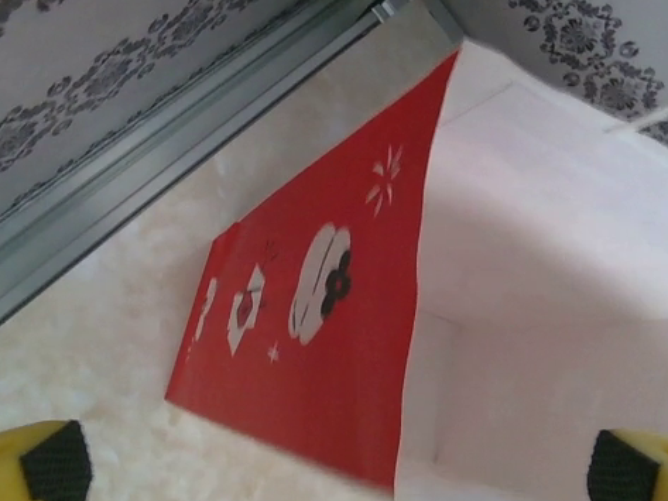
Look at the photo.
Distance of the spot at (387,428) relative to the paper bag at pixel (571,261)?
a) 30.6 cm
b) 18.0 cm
b

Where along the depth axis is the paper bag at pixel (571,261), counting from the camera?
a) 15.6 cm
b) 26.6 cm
b

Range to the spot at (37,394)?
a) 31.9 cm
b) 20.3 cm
a

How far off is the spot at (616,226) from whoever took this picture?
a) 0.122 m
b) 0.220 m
b

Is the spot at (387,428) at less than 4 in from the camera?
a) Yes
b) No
b

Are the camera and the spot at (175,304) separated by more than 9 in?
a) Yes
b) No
a

